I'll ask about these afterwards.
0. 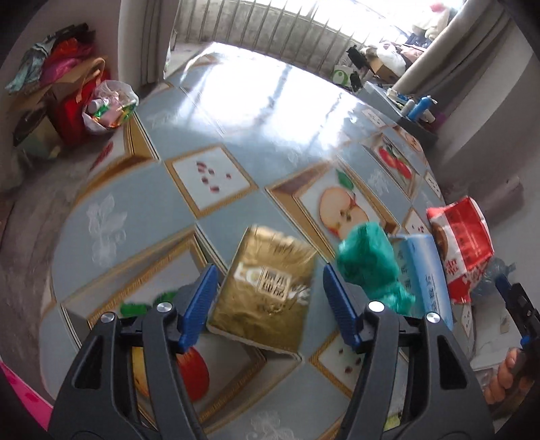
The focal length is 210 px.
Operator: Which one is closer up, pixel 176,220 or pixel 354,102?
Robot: Pixel 176,220.
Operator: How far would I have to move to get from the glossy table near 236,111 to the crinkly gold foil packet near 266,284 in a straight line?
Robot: 231 millimeters.
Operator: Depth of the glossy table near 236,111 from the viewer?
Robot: 257 millimeters.
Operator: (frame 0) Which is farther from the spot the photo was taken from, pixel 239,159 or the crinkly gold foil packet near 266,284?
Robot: Pixel 239,159.
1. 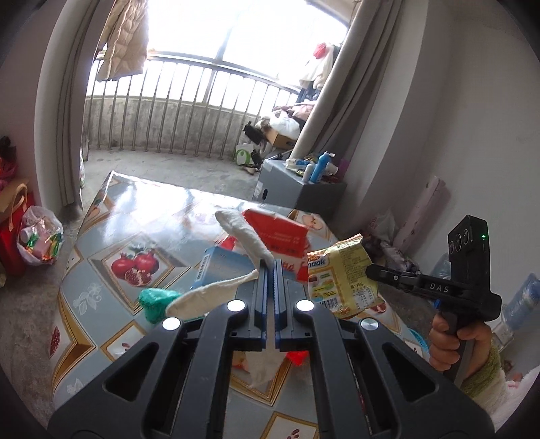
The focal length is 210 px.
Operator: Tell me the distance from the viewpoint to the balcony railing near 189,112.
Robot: 1936 millimeters.
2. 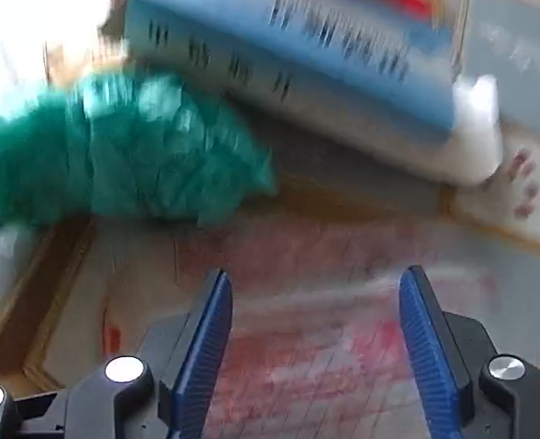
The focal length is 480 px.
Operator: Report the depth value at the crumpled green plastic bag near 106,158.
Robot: 147 millimeters.
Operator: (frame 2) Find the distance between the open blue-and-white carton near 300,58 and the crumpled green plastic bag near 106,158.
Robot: 75 millimeters.
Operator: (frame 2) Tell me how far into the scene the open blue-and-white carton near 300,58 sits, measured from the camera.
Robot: 162 millimeters.
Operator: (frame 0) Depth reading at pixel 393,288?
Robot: 143 millimeters.
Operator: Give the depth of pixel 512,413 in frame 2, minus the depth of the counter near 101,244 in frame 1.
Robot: -216 millimeters.
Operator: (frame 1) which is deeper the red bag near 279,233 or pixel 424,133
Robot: Pixel 424,133.
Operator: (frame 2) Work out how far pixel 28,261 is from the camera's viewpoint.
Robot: 168 millimeters.
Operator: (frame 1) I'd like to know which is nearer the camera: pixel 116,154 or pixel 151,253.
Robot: Pixel 151,253.
